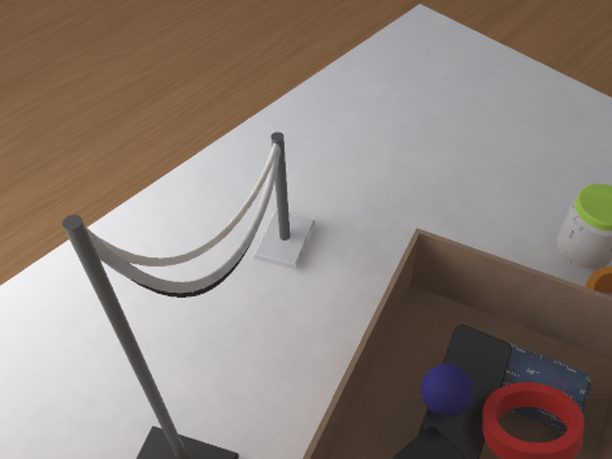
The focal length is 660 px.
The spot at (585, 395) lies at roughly 74.7cm from the camera.
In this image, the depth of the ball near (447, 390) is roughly 69.8cm.
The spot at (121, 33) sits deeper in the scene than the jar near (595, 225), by 158.6cm.
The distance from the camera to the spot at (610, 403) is 80.7cm.
